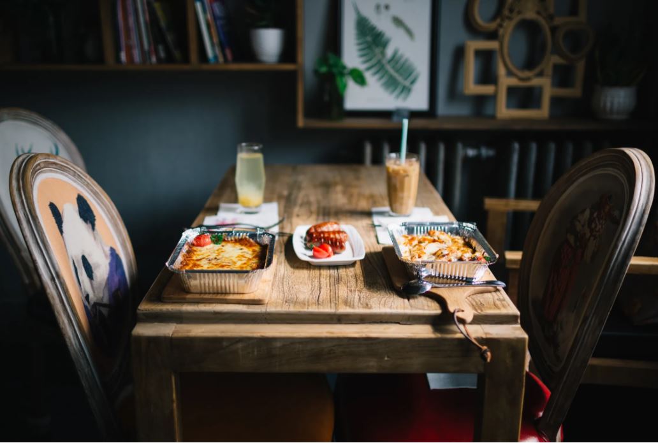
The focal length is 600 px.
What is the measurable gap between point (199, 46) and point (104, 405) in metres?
1.86

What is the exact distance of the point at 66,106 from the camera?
111 inches

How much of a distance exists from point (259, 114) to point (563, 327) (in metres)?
1.97

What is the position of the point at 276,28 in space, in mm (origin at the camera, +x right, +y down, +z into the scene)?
(-228, -838, 2592)

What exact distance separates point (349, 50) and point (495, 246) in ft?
3.76

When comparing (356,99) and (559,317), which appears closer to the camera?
(559,317)

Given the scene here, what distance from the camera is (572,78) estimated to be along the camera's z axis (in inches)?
109

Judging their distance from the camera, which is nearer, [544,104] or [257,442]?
[257,442]

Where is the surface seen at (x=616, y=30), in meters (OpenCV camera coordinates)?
(1.30, -0.87, 2.71)

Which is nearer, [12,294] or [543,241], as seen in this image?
[543,241]

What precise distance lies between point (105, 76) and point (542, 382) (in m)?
2.32

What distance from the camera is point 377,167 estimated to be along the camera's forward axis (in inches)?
94.7

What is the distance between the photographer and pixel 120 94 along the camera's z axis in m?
2.81

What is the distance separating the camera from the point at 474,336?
39.4 inches

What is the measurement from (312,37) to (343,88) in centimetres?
33

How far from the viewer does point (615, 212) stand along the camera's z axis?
110 centimetres

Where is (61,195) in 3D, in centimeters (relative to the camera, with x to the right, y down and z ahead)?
(-56, -6, 126)

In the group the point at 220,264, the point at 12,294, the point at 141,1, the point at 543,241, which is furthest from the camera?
the point at 12,294

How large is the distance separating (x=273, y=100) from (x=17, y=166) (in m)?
1.79

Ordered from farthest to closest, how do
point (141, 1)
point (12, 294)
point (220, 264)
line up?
point (12, 294) → point (141, 1) → point (220, 264)

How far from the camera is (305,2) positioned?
107 inches

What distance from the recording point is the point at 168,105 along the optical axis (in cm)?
283

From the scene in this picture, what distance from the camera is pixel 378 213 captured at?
1.72m
